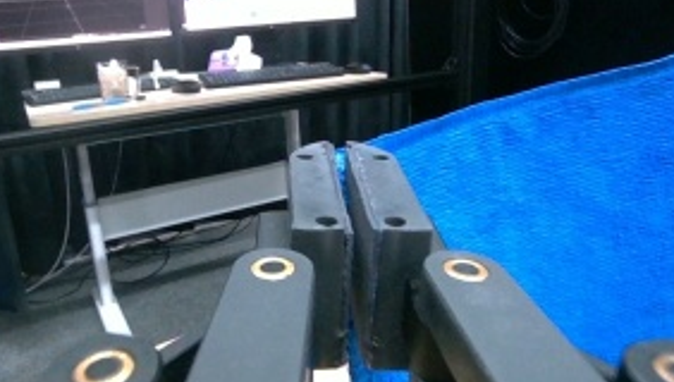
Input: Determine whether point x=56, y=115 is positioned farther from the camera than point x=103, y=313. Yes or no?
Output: no
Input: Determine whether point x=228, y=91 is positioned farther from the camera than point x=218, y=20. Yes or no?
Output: no
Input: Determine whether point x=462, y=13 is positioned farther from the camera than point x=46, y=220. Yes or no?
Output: no
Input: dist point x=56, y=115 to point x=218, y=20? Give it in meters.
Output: approximately 0.71 m
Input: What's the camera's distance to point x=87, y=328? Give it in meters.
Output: approximately 1.60 m
